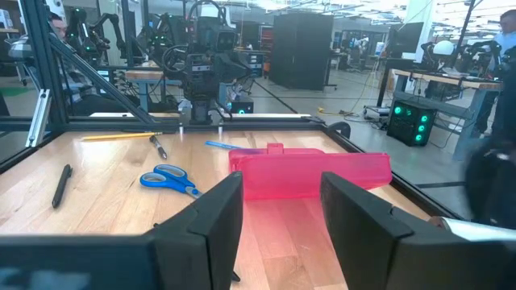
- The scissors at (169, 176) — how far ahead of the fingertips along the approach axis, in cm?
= 31.0
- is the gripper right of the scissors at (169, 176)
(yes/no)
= yes
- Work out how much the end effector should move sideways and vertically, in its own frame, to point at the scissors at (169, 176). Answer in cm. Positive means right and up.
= -16.7, -15.9
